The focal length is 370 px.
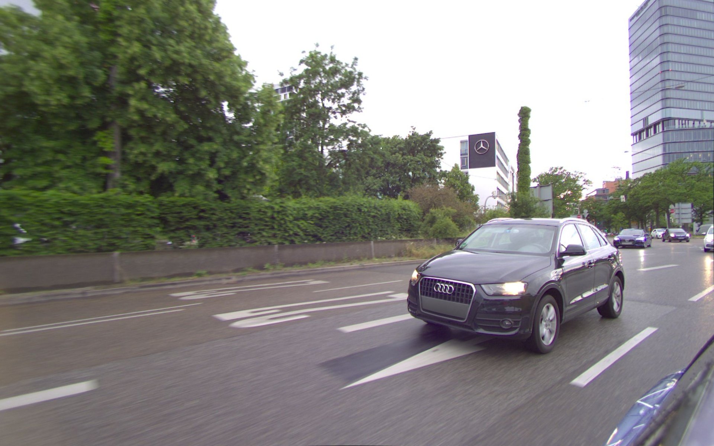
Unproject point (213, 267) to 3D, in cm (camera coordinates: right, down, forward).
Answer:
(-444, 149, 1180)

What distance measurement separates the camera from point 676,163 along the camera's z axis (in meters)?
63.1

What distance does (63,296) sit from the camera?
343 inches

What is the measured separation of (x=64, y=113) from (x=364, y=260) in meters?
11.2

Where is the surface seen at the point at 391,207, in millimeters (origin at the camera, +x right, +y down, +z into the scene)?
(2146, -620, 20506)

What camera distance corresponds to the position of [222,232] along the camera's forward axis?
13.0 m

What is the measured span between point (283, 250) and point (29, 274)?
7.09 meters

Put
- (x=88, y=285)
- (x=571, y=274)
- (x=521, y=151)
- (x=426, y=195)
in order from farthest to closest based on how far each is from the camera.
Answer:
(x=521, y=151), (x=426, y=195), (x=88, y=285), (x=571, y=274)

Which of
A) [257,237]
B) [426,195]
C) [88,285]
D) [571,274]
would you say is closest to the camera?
[571,274]

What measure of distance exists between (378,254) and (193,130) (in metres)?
9.08

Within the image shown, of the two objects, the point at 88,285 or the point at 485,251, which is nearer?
the point at 485,251

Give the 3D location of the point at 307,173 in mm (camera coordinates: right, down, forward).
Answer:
(-2219, -2169, 18193)

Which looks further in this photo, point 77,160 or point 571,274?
point 77,160

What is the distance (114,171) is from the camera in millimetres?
11580

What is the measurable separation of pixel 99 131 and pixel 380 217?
12587 mm

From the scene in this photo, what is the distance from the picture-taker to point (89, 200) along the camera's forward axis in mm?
10123

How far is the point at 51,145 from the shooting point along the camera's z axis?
10.9 metres

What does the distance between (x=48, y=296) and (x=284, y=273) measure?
243 inches

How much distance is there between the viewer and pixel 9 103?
1066cm

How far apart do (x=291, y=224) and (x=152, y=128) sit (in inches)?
226

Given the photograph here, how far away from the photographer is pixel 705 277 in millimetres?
10278

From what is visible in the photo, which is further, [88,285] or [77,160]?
[77,160]

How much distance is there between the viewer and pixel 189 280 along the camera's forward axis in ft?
35.1
